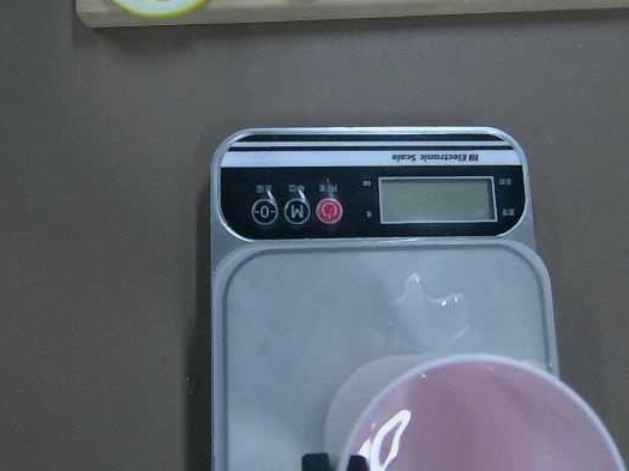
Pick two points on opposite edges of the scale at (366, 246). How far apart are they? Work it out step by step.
Actual span ≈ 14.3 cm
Edges: (213, 300), (550, 297)
Span in pixels = √((550 - 213)² + (300 - 297)²) = 337 px
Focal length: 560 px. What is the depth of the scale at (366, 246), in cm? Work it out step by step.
Depth = focal length · actual span / span in pixels = 560 · 14.3 / 337 = 23.8 cm
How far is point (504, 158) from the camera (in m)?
0.262
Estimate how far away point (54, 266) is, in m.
0.258
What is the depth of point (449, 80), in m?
0.288
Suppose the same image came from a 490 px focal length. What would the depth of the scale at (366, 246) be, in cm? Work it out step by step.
Depth = focal length · actual span / span in pixels = 490 · 14.3 / 337 = 20.8 cm
